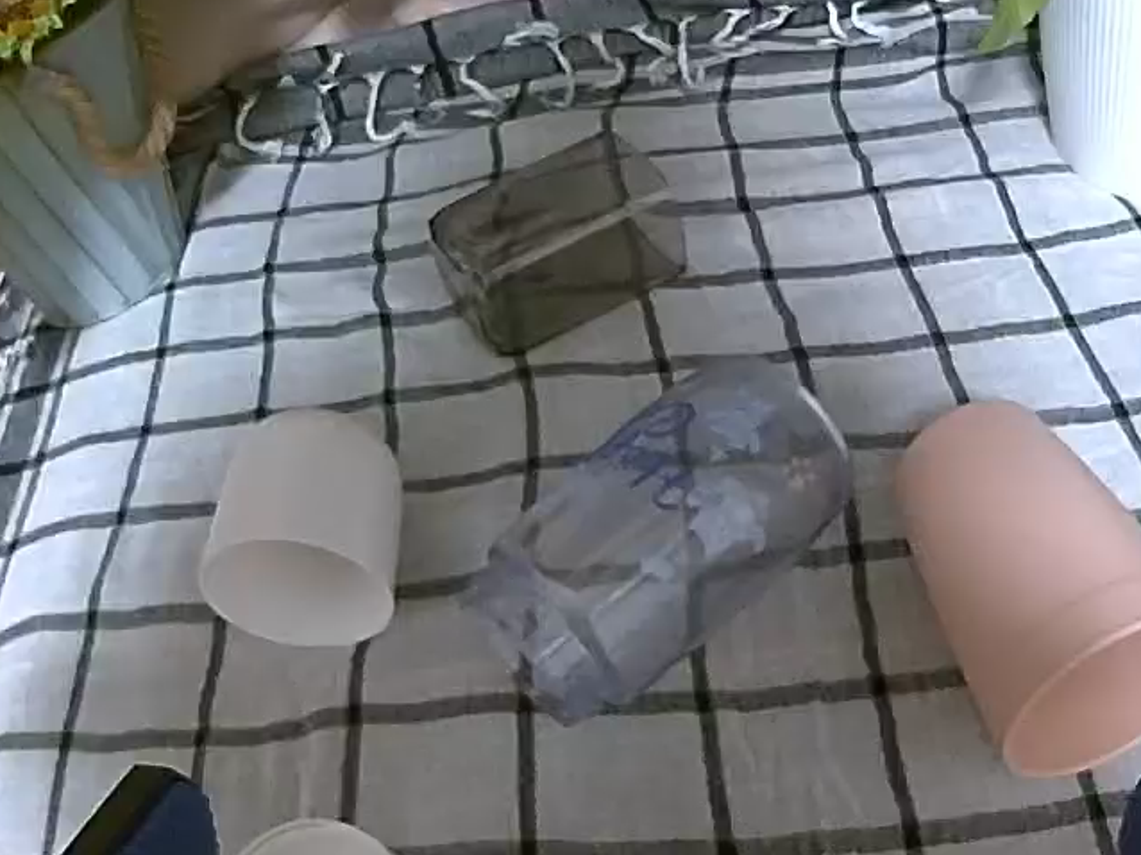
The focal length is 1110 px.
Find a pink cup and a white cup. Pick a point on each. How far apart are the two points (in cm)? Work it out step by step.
Pink cup: at (1054, 589), depth ≈ 28.9 cm
White cup: at (303, 530), depth ≈ 34.0 cm
Gap across the image ≈ 22.3 cm
Depth gap = 34.0 - 28.9 = 5.1 cm
Distance = sqrt(gap across the image^2 + depth gap^2) = sqrt(22.3^2 + 5.1^2) = 22.9 cm
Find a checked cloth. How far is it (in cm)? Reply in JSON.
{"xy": [830, 839], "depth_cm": 31.5}
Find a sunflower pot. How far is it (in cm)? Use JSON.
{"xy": [79, 195], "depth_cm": 47.1}
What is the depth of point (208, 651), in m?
0.385
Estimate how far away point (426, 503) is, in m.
0.421
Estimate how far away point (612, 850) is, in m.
0.321
